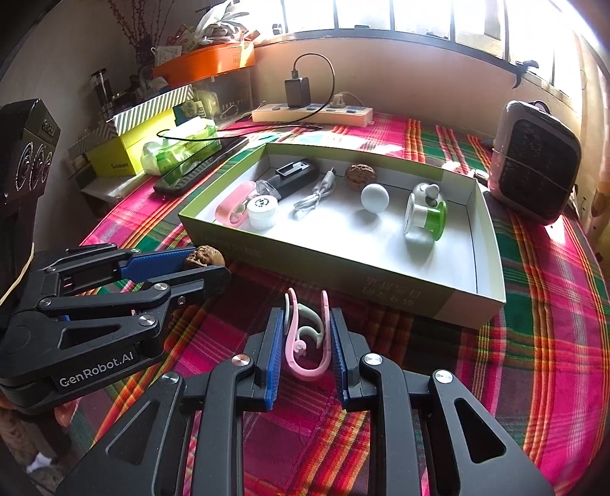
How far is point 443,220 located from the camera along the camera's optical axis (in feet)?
0.497

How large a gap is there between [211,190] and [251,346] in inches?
6.25

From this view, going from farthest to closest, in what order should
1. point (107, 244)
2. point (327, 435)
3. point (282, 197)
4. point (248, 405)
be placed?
point (282, 197)
point (107, 244)
point (327, 435)
point (248, 405)

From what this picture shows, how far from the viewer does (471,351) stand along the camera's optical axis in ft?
0.368

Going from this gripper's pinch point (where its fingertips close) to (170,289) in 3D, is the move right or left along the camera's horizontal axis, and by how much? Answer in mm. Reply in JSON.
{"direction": "left", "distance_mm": 63}

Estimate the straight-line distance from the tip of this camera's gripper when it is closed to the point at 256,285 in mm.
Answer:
51

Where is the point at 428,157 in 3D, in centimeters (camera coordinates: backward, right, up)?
(-27.5, 17.6, 13.9)

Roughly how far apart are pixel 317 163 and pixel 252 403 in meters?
0.236

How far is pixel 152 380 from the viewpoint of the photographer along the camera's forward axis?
11.7cm

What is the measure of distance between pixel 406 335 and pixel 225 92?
2.071 ft

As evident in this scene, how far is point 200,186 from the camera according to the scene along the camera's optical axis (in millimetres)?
275

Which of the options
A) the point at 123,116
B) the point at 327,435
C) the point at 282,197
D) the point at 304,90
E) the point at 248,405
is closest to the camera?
the point at 248,405

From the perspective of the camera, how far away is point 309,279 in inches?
5.96

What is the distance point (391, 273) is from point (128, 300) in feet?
0.415

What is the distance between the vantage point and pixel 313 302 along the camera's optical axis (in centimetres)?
14.9

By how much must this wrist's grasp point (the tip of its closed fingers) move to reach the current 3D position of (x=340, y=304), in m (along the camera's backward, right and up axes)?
(-0.017, 0.023, 0.006)

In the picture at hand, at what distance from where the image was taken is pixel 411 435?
0.141 ft

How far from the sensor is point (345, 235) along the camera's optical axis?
0.614 feet

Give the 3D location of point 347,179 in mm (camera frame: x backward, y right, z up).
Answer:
(-217, 43, 74)

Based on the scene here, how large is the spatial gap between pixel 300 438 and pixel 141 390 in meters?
0.110

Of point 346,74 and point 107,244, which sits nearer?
point 107,244

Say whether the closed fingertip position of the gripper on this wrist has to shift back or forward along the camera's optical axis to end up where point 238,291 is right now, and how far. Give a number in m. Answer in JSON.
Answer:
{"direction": "forward", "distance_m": 0.033}

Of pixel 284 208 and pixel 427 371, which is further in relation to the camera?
pixel 284 208

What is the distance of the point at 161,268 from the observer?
13.4 cm

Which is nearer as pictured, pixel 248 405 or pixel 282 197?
pixel 248 405

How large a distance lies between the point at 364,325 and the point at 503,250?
15.9cm

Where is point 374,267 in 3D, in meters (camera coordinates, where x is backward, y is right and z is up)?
(-0.119, 0.038, -0.006)
